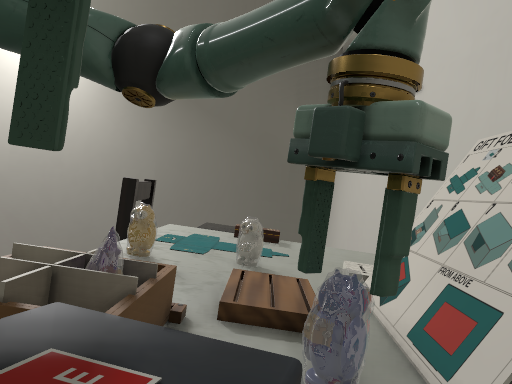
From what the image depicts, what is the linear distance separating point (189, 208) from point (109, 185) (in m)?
0.57

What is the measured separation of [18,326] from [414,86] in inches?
11.18

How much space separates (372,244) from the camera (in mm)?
1551

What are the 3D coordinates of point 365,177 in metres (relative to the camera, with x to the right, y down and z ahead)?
(0.432, -0.057, 1.813)

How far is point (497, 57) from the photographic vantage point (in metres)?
0.84

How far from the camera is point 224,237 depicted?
1242 millimetres

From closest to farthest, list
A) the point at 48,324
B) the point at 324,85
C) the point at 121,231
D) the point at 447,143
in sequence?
the point at 48,324 < the point at 447,143 < the point at 121,231 < the point at 324,85

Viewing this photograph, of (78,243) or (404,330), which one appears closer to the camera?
(404,330)

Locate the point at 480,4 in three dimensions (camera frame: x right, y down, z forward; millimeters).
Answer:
(463, -387, 948)

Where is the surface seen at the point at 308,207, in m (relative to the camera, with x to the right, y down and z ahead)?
(0.042, 0.012, 0.365)

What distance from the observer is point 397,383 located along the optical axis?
37.4cm

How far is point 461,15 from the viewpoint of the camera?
1.04 meters

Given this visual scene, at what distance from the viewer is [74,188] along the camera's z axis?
314.6cm

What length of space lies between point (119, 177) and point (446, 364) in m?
2.99

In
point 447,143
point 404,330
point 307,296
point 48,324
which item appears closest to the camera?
point 48,324

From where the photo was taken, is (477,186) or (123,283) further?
(477,186)

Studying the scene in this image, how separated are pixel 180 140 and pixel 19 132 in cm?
298.7

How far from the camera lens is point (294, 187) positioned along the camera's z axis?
3117 mm

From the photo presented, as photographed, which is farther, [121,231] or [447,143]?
[121,231]

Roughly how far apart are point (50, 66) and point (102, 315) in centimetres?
10.9

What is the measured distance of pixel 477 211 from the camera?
0.52 metres

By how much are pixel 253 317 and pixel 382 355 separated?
0.431 feet

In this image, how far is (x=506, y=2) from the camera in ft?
2.74
